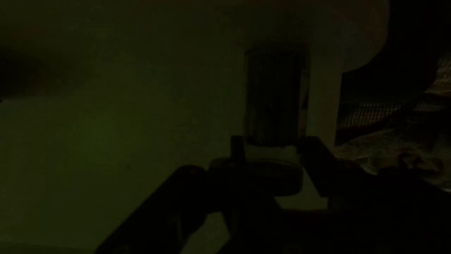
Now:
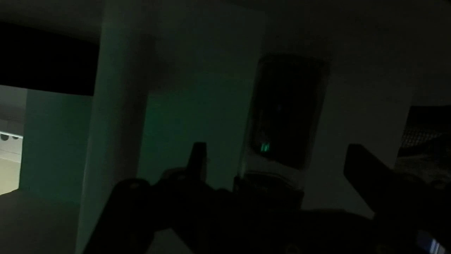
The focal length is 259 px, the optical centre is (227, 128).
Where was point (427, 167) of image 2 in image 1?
[392, 141]
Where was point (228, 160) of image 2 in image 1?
[151, 162]
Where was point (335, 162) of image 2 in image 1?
hidden
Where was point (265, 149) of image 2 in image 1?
moved
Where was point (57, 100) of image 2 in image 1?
out of view
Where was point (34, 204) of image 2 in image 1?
out of view
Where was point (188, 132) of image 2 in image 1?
[99, 136]
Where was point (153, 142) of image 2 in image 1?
[60, 153]
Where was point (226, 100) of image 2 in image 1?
[137, 93]
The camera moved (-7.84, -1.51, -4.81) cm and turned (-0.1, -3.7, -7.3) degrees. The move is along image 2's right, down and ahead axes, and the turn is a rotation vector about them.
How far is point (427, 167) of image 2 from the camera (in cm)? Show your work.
Same point in image 1: (392, 141)
Lens distortion: small
With the camera's turn undone = (392, 141) rotated by (0.1, 3.7, 7.3) degrees = (413, 164)
Disparity in x = 413 - 427 = -14 px
Pixels from centre = 413 - 227 = 186 px
Depth = (focal length × move right - pixels from centre × move ahead) / disparity = (259 × (-7.84) - 186 × (-4.81)) / (-14) = (-2030.56 - (-894.66)) / (-14) = -1135.9 / (-14) = 81.1 cm
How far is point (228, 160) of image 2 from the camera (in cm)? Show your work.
Same point in image 1: (151, 162)
Lens distortion: small
With the camera's turn undone = (151, 162) rotated by (0.1, 3.7, 7.3) degrees = (165, 152)
Disparity in x = 165 - 228 = -63 px
Pixels from centre = 165 - 227 = -62 px
Depth = (focal length × move right - pixels from centre × move ahead) / disparity = (259 × (-7.84) - (-62) × (-4.81)) / (-63) = (-2030.56 - 298.22) / (-63) = -2328.78 / (-63) = 37.0 cm
